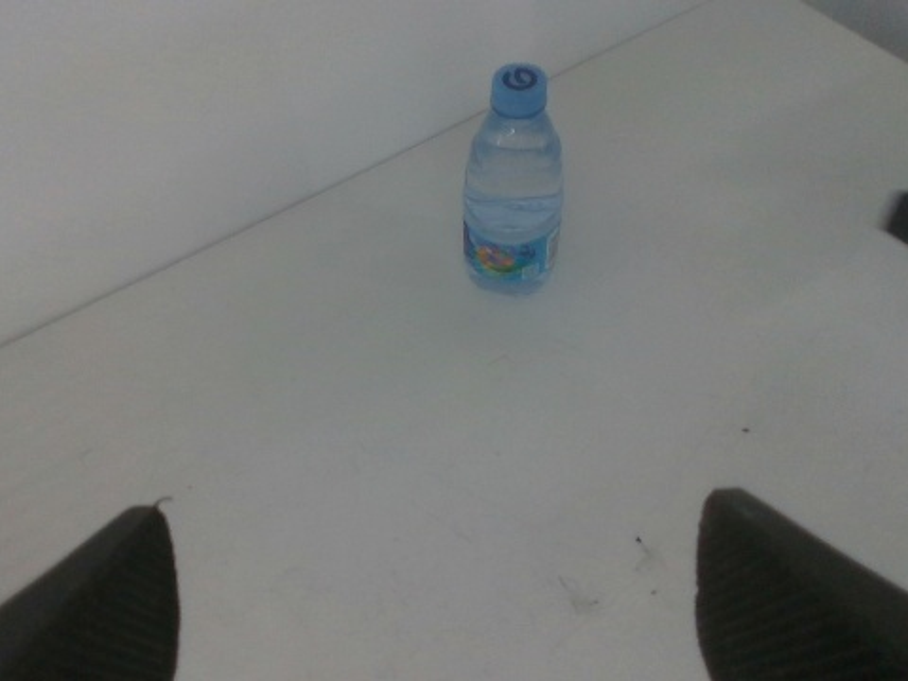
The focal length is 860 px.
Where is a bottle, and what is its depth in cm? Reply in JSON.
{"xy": [515, 178], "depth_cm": 50.7}
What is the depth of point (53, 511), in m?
0.530
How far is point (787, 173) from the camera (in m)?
0.643
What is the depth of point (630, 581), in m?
0.473
